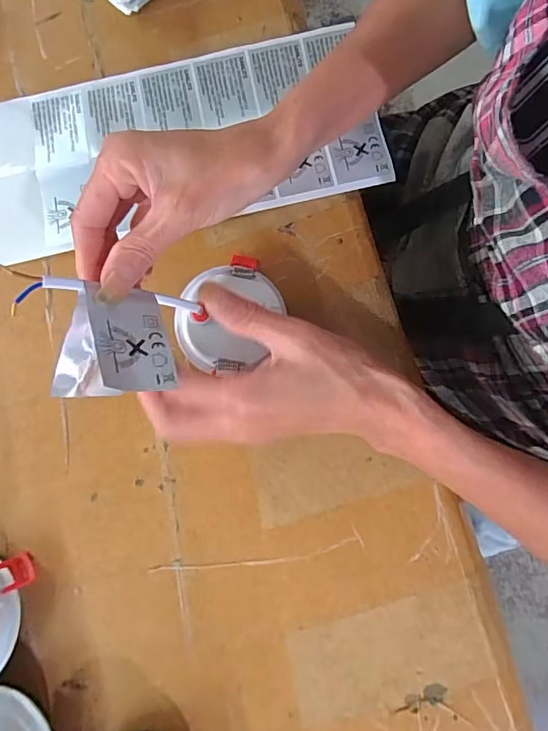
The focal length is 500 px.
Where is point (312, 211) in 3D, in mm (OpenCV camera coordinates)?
(27, -115, 335)

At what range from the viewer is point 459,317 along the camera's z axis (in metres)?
0.37

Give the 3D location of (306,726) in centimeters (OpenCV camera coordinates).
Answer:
(1.9, 19.8, 34.4)

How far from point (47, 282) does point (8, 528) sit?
0.19 metres

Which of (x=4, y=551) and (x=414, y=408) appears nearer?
(x=414, y=408)

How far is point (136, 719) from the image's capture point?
13.67 inches

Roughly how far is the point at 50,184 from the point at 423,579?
1.174 ft

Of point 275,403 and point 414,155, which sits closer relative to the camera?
point 275,403

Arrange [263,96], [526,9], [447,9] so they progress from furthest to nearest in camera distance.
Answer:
[263,96] > [447,9] > [526,9]

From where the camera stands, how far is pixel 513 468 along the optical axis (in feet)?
0.93

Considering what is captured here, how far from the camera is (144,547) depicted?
0.35 m

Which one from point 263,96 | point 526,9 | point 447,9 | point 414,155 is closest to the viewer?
point 526,9

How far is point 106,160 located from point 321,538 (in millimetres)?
257

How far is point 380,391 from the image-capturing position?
27.8cm

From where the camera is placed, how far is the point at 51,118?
340 mm

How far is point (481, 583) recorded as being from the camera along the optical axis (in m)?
0.34

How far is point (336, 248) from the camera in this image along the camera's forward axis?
0.33 metres

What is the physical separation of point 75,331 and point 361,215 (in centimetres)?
20.5

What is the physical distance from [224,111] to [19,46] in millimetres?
174

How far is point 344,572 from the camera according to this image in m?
0.34

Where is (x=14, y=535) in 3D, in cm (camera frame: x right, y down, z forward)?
(-16.4, 9.7, 34.8)

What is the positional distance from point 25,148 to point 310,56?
0.22 metres
